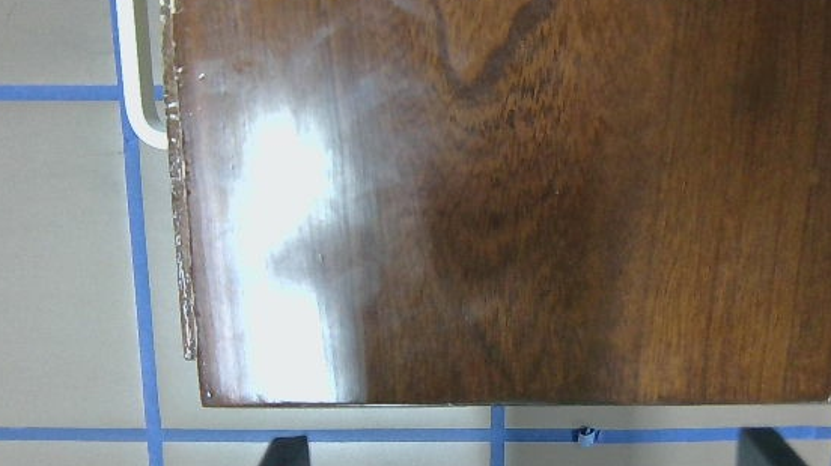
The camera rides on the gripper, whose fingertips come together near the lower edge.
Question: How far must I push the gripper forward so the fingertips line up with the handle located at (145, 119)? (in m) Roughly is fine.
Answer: Around 0.14 m forward.

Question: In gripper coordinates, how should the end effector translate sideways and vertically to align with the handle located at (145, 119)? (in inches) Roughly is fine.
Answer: You'd move 6 in to the left and 3 in up.

